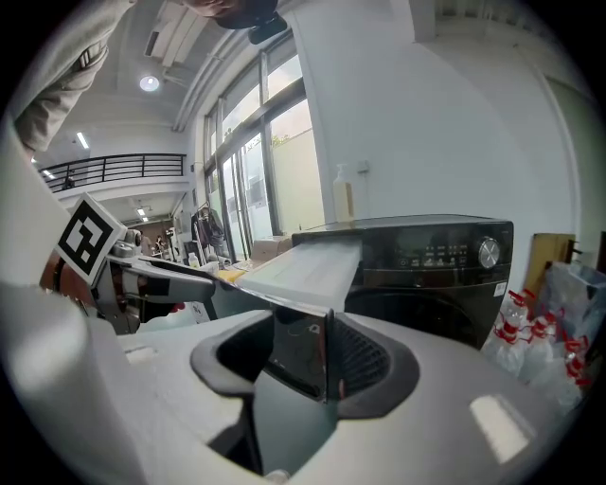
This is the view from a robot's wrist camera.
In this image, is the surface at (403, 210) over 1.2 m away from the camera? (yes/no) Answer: No.
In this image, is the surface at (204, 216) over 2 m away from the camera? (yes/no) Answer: Yes.
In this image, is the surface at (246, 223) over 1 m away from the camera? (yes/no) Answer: Yes.
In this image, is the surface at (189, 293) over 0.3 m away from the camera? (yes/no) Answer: No.
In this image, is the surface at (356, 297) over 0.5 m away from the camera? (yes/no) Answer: No.
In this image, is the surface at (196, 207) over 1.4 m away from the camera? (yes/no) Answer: Yes.
